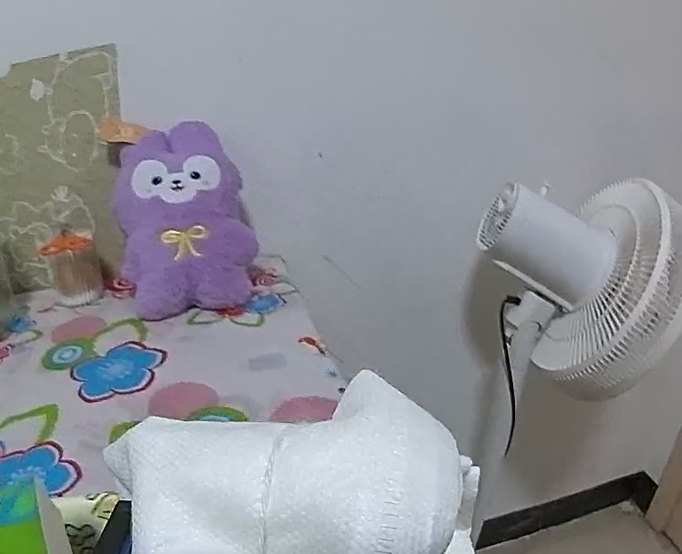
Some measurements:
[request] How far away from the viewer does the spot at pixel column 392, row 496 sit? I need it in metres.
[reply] 0.087 metres
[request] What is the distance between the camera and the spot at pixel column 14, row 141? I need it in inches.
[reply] 21.9 inches
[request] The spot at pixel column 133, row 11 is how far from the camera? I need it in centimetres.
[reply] 55.1 centimetres
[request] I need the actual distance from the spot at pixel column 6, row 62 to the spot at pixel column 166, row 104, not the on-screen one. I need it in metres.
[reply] 0.198 metres
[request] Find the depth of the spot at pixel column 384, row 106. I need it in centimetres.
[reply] 67.7 centimetres
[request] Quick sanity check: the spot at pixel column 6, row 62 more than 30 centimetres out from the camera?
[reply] Yes
